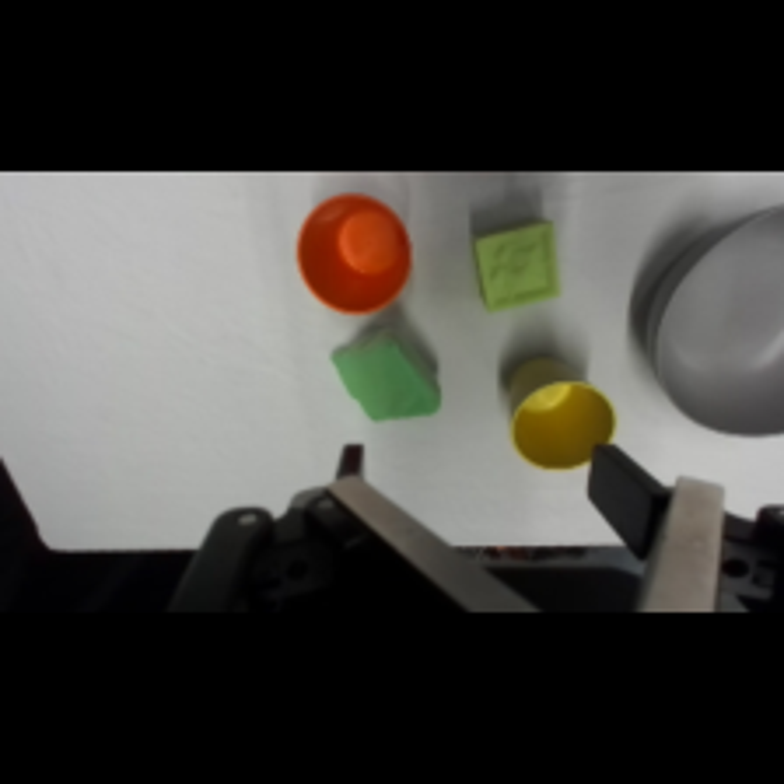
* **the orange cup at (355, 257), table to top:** 71 mm
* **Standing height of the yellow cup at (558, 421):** 81 mm
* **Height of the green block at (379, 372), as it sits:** 59 mm
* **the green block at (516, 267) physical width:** 53 mm
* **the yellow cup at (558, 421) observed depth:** 393 mm
